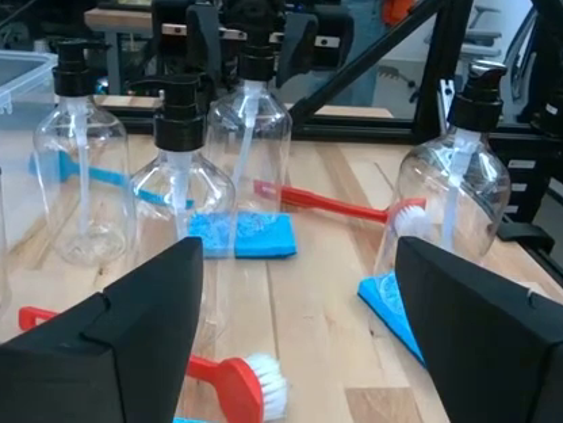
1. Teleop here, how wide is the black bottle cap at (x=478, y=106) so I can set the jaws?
2.5 cm
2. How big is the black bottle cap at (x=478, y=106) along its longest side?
4.2 cm
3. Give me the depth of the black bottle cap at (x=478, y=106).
26.5 cm
